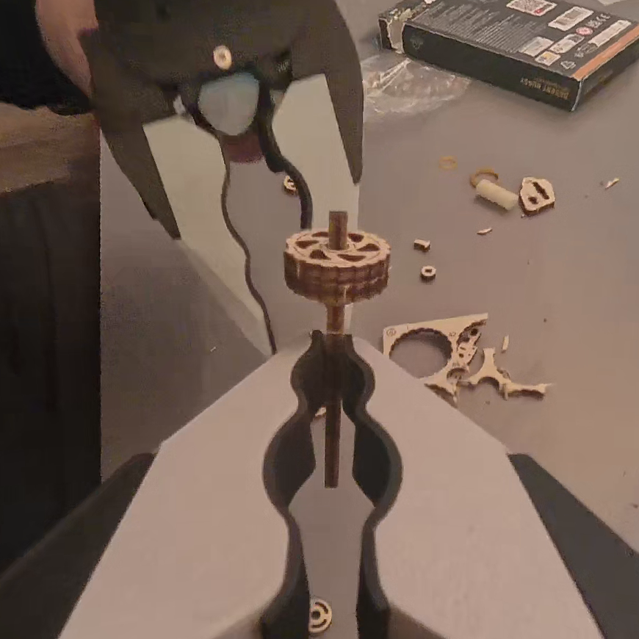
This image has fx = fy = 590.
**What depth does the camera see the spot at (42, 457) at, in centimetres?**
28.2 centimetres

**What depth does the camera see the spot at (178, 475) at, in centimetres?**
8.8 centimetres

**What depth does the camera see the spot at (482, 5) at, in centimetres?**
50.3 centimetres

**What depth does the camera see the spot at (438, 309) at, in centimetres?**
32.9 centimetres

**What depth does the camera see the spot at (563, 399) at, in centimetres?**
28.1 centimetres

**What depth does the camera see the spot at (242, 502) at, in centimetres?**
8.3 centimetres

